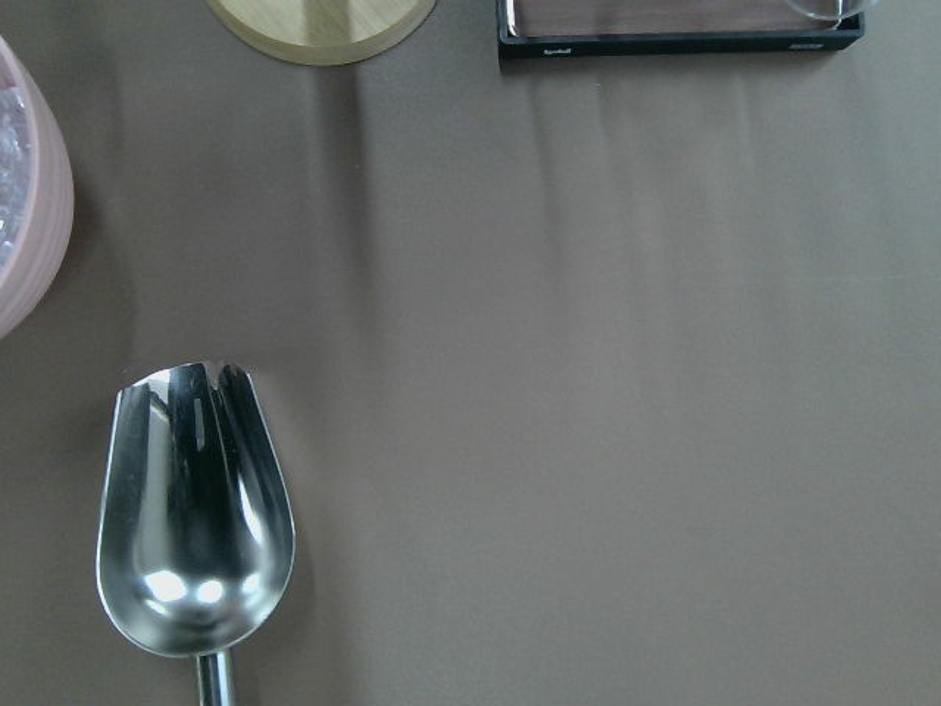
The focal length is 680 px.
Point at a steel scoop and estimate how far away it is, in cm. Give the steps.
Position in the image: (194, 562)
Edges: (184, 655), (214, 369)
Apparent span = √((214 − 184)² + (655 − 369)²) = 288 px
True span ≈ 14.2 cm
Distance from the camera = focal length × true span ÷ apparent span = 680 × 14.2 ÷ 288 = 33.5 cm
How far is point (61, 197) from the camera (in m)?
0.32
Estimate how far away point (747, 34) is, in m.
0.39
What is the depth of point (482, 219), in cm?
39.1
